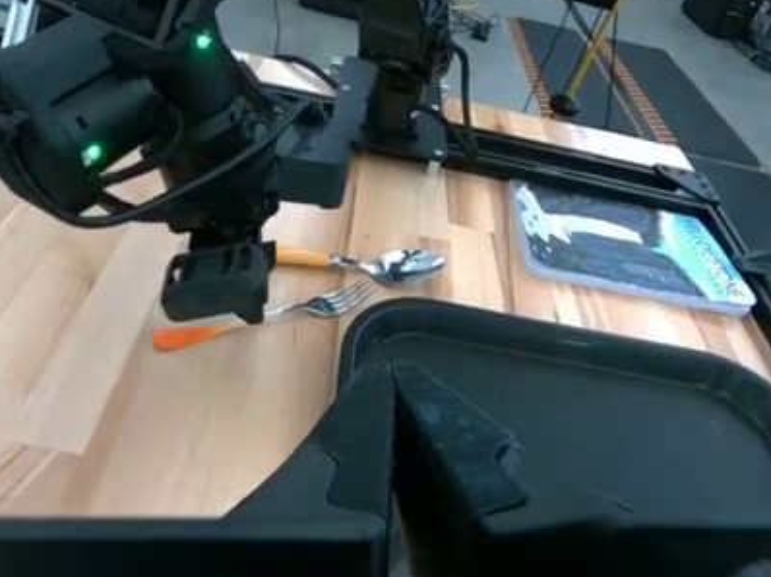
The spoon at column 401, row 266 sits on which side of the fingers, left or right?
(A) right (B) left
A
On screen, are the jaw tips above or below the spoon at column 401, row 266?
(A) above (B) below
B
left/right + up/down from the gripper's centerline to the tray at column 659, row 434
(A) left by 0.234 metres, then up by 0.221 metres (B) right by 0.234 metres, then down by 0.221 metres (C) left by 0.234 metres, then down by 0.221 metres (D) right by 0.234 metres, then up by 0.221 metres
B
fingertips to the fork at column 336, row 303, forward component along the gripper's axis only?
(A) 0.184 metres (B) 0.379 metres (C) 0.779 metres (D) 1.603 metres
B
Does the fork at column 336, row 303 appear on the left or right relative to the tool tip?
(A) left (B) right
A
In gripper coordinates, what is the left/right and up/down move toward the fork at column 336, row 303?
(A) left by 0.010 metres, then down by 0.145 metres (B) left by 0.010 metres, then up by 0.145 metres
A
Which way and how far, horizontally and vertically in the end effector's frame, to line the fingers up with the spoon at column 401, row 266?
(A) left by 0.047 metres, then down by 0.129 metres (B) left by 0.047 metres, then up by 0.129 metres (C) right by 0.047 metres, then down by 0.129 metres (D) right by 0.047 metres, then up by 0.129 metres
C
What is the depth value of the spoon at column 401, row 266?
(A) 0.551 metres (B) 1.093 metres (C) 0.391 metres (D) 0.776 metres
A
